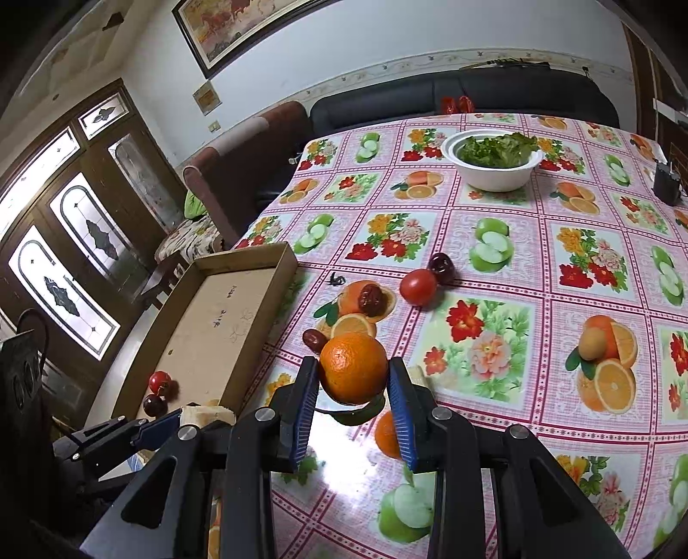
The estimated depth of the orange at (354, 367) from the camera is eleven centimetres.
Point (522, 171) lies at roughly twenty-five centimetres from the camera.
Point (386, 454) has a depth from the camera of fifteen centimetres.
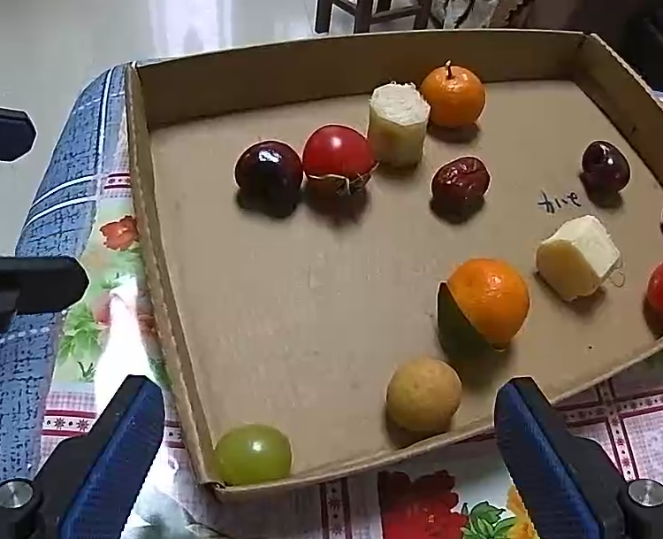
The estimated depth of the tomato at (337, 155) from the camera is twenty-three centimetres.
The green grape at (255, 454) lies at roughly sixteen centimetres from the camera.
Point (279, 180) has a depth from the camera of twenty-three centimetres.
